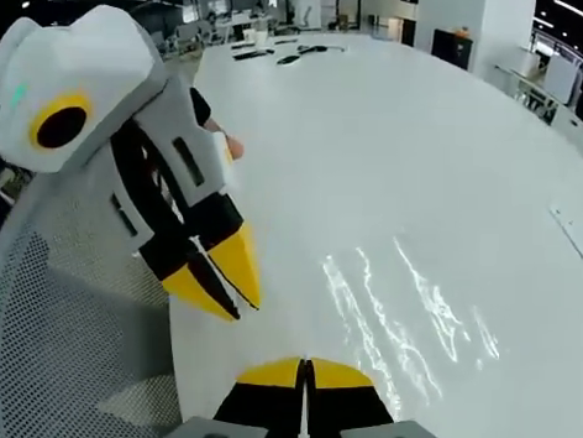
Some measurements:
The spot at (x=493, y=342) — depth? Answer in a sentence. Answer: Its depth is about 17.6cm.
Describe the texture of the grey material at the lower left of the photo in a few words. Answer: mesh with small holes
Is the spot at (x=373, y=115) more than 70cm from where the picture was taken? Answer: No
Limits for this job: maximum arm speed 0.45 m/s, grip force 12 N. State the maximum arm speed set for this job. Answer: 0.45 m/s
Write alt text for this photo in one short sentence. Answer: Two grippers with yellow and black tips at a glossy white table in a large indoor space.
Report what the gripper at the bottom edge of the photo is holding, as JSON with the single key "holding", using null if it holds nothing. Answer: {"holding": null}
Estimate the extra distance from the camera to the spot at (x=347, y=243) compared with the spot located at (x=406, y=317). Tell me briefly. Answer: 5.9cm.
